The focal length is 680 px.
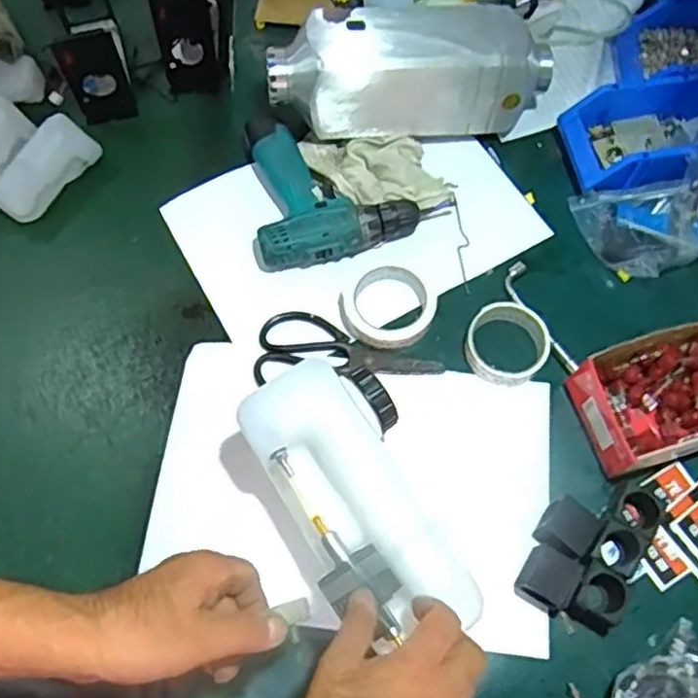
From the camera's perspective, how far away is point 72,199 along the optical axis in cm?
168.2

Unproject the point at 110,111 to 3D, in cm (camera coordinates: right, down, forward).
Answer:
(-63.8, -63.6, 179.6)

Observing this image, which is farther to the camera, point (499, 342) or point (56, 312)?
point (56, 312)

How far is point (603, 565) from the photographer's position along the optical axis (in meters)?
0.620

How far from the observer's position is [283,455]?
58.1 cm

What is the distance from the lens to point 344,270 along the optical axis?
0.895 metres

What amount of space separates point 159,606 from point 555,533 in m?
0.390

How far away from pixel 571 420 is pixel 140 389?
103.0 cm

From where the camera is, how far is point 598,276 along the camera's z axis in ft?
2.594

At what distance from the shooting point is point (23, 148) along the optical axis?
62.65 inches

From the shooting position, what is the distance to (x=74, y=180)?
1.682m

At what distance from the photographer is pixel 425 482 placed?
70.6 centimetres

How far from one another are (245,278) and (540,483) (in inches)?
17.54

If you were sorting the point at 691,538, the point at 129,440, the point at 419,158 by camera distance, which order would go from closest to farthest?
the point at 691,538 < the point at 419,158 < the point at 129,440

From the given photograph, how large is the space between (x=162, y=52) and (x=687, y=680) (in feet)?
6.053

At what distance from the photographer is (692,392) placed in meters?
0.694

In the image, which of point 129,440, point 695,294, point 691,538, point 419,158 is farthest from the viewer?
point 129,440

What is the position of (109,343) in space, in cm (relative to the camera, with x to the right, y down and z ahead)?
(-53.4, -1.3, 151.6)

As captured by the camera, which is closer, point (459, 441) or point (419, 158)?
point (459, 441)

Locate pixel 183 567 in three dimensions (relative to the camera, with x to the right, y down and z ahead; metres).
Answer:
(-0.109, 0.144, 0.453)

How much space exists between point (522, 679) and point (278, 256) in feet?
1.591

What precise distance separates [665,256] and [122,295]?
119.7cm

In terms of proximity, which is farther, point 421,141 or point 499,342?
point 421,141
